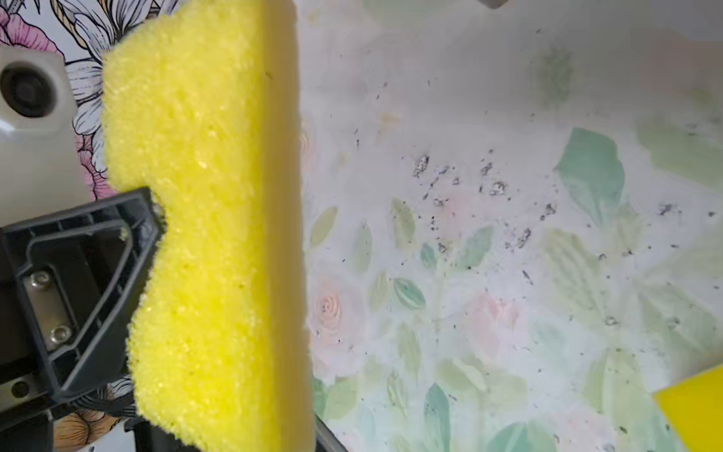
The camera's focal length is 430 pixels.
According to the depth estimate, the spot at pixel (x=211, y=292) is 11.0 cm from the camera.
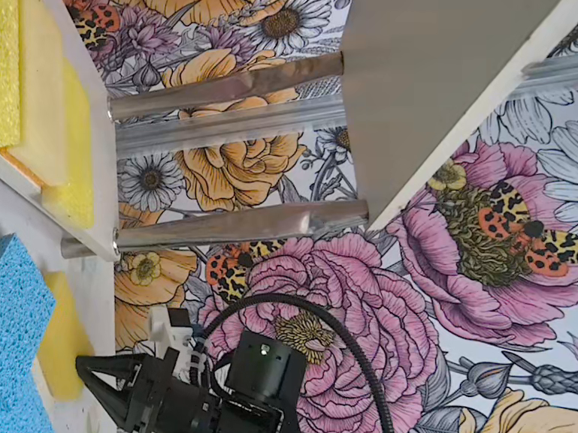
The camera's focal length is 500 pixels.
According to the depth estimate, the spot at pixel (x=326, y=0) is 78.3 cm from the camera.
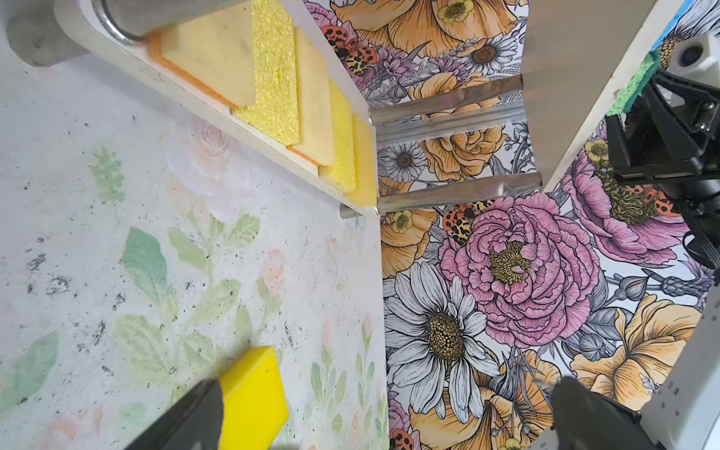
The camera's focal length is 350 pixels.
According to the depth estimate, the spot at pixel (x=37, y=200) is 20.8 cm from the camera.
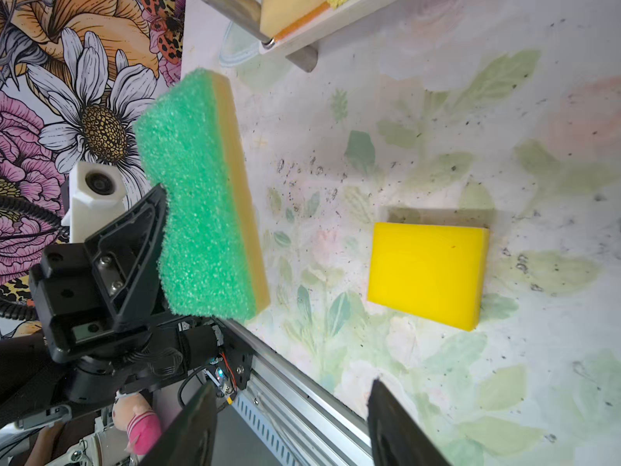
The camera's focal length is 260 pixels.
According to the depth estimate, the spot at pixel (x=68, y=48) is 45.7 cm from the camera.
